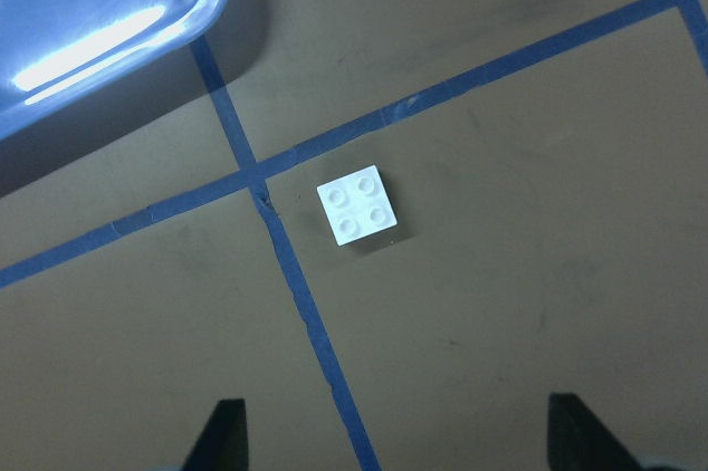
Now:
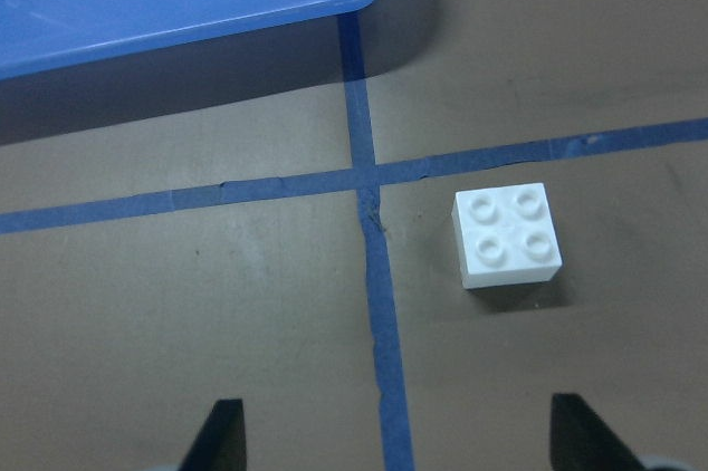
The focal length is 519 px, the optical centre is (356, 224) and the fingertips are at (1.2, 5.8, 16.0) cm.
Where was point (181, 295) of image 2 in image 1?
[153, 299]
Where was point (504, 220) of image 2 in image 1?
[353, 201]
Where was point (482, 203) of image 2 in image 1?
[336, 192]
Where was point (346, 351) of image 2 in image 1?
[276, 305]
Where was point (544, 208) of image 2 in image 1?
[378, 185]
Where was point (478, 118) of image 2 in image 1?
[323, 102]
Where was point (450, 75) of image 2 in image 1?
[292, 65]
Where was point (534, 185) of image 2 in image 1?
[369, 168]
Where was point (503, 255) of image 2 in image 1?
[357, 227]
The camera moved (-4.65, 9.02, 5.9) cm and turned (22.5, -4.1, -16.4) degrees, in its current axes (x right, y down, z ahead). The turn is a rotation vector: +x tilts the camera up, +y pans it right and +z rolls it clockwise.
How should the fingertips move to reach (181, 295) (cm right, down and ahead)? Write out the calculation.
Same point in image 1: (153, 299)
Lens distortion: small
Corrected for the turn = (153, 299) rotated by (-22.5, 4.1, 16.4) degrees = (128, 458)
Shift in y = 458 - 295 = 163 px
Pixels from centre = 458 - 224 = 234 px
Depth = (focal length * move down - pixels from centre * move ahead) / shift = (519 * 9.02 - 234 * 5.9) / 163 = (4681.38 - 1380.6) / 163 = 3300.78 / 163 = 20.3 cm
Right of the camera = (x - centre x) * depth / focal length = (181 - 356) * 20.3 / 519 = -6.8 cm
Down from the camera = (y - centre y) * depth / focal length = (295 - 224) * 20.3 / 519 = 2.8 cm
From the fingertips = (right, down, depth) - fingertips = (-6.8, 2.8, 20.3) - (1.2, 5.8, 16.0) = (-8.0, -3.0, 4.3) cm
Would closing now pinch that exact spot? no
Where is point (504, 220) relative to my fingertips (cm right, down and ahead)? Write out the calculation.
Same point in image 1: (353, 201)
Lens distortion: small
Corrected for the turn = (353, 201) rotated by (-22.5, 4.1, 16.4) degrees = (368, 416)
Shift in y = 416 - 220 = 196 px
Pixels from centre = 416 - 224 = 192 px
Depth = (focal length * move down - pixels from centre * move ahead) / shift = (519 * 9.02 - 192 * 5.9) / 196 = (4681.38 - 1132.8) / 196 = 3548.58 / 196 = 18.1 cm
Right of the camera = (x - centre x) * depth / focal length = (504 - 356) * 18.1 / 519 = 5.2 cm
Down from the camera = (y - centre y) * depth / focal length = (220 - 224) * 18.1 / 519 = -0.1 cm
From the fingertips = (right, down, depth) - fingertips = (5.2, -0.1, 18.1) - (1.2, 5.8, 16.0) = (4.0, -5.9, 2.1) cm
Would closing now pinch that exact spot? no
